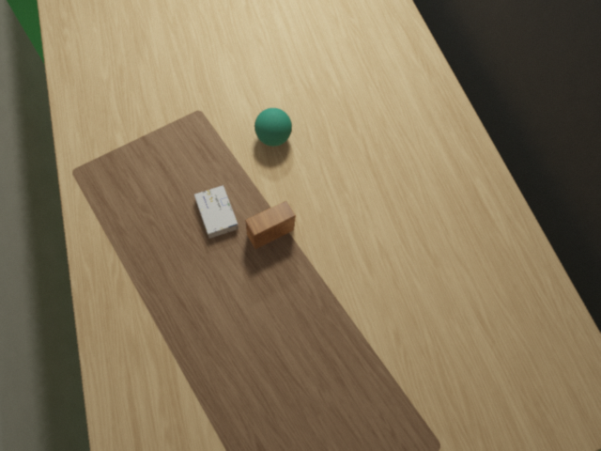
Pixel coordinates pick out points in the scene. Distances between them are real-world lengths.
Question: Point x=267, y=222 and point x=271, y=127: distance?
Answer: About 176 mm

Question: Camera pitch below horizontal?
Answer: About 65 deg

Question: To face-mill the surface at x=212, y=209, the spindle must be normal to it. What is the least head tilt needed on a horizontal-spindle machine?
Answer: About 90 deg

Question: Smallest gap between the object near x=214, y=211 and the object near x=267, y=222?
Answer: About 17 mm

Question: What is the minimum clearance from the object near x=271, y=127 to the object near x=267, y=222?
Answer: About 126 mm

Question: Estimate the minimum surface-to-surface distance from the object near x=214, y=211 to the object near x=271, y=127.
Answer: About 105 mm

